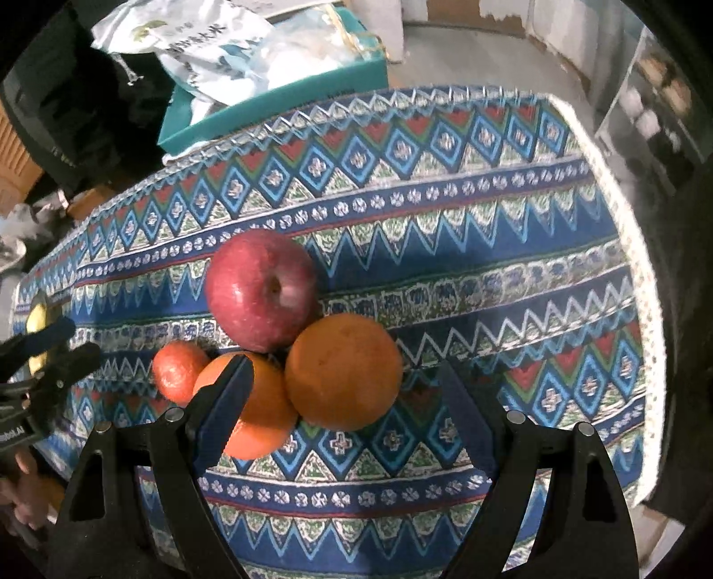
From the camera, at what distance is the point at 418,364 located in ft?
0.537

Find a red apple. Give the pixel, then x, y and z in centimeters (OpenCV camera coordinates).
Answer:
(263, 290), at (-4.1, 0.1, 13.6)

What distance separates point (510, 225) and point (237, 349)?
0.220m

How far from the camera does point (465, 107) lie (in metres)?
0.182

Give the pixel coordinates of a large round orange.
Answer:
(343, 372)

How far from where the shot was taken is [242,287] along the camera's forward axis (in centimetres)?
13.3

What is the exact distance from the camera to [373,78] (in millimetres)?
285

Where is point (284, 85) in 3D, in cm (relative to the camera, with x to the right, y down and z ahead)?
(-7.6, -25.6, 27.2)

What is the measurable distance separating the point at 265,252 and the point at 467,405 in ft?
0.382

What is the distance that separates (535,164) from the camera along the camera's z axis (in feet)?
0.548

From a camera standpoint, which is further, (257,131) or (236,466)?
(257,131)

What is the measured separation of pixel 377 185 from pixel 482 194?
0.081 m

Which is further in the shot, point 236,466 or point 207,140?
point 207,140

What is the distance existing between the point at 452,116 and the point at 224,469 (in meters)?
0.335

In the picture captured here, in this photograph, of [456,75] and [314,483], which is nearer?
[314,483]

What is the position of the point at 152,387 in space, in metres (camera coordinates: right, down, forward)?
(-0.172, 0.089, 0.190)

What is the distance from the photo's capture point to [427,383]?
16.0 cm

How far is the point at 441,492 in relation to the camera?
131 millimetres

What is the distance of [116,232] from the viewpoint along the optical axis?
229 millimetres

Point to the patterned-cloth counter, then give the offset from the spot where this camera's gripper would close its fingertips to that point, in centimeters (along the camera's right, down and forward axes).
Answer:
(490, 250), offset (10.0, -6.3, 4.2)
